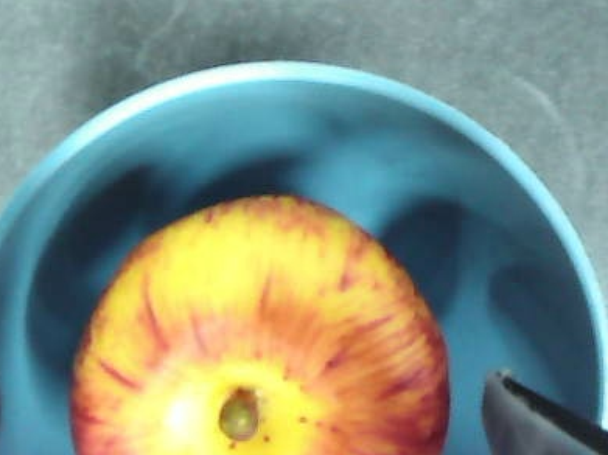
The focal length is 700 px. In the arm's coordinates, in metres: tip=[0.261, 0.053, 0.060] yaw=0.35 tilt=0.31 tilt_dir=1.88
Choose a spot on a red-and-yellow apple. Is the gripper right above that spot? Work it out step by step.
Red-and-yellow apple: pixel (262, 415)
Going straight down, the gripper lands at: (249, 390)
Gap right in the picture ≈ 0.002 m
Gap up in the picture ≈ -0.002 m
Picture right, in the arm's axes = (cos(yaw), sin(yaw)) = (cos(0.35), sin(0.35)) = (0.939, 0.343)
Picture up, in the arm's axes = (-sin(yaw), cos(yaw)) = (-0.343, 0.939)
Move = gap right × picture right + gap up × picture up = 0.002 × (0.939, 0.343) + (-0.002) × (-0.343, 0.939) = (0.003, -0.001) m
Target = tip + move = (0.261, 0.053) + (0.003, -0.001) = (0.264, 0.052) m
Length of the move = √(0.003² + (-0.001)²) = 0.003 m
Lined up (within 0.02 m)? 0.003 < 0.02, so yes
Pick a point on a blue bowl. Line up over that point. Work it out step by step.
Blue bowl: pixel (487, 275)
Going straight down, the gripper lands at: (249, 390)
Gap right in the picture ≈ 0.053 m
Gap up in the picture ≈ 0.020 m
Picture right, in the arm's axes = (cos(yaw), sin(yaw)) = (cos(0.35), sin(0.35)) = (0.939, 0.343)
Picture up, in the arm's axes = (-sin(yaw), cos(yaw)) = (-0.343, 0.939)
Move = gap right × picture right + gap up × picture up = 0.053 × (0.939, 0.343) + 0.020 × (-0.343, 0.939) = (0.043, 0.037) m
Target = tip + move = (0.261, 0.053) + (0.043, 0.037) = (0.304, 0.090) m
Length of the move = √(0.043² + 0.037²) = 0.057 m
Lined up before moving (within 0.02 m)? 0.057 ≥ 0.02, so no
